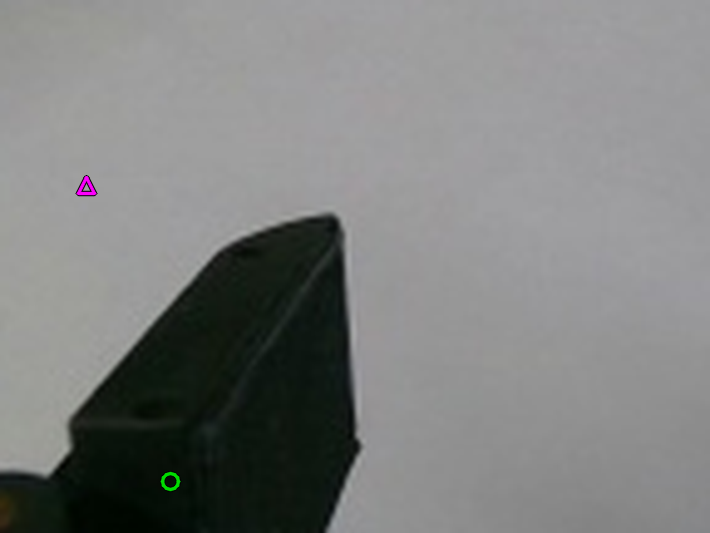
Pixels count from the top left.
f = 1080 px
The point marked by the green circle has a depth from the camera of seven centimetres.
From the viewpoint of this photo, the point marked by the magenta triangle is twenty-seven centimetres away.
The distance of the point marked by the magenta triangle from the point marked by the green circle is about twenty-one centimetres.
